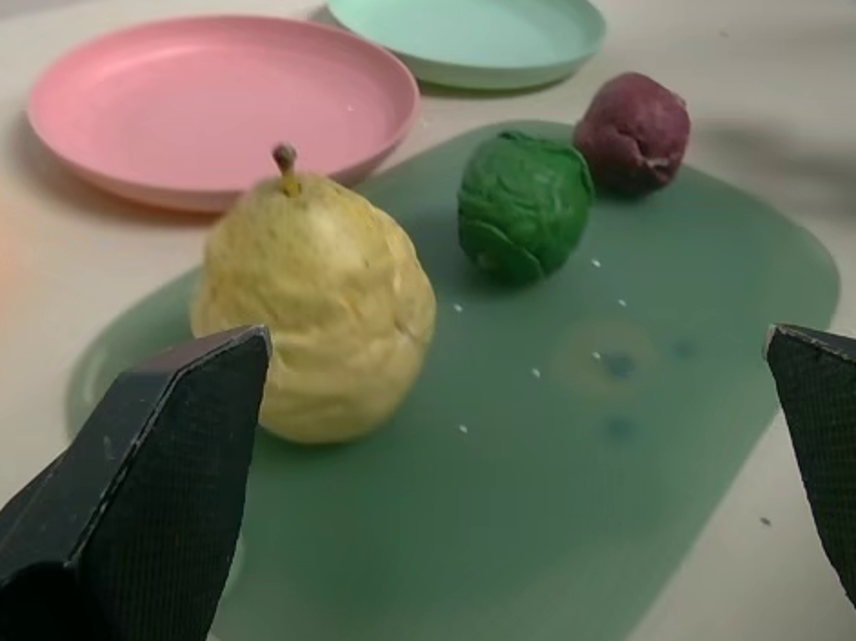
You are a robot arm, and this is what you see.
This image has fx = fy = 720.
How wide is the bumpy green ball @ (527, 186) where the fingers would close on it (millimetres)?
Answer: My estimate is 51 mm.
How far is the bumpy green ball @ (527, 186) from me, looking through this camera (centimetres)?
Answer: It's about 26.6 cm away.
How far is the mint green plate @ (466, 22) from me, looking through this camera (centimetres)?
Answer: Maybe 51.5 cm.
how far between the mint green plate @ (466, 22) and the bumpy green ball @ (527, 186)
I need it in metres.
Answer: Around 0.293 m.
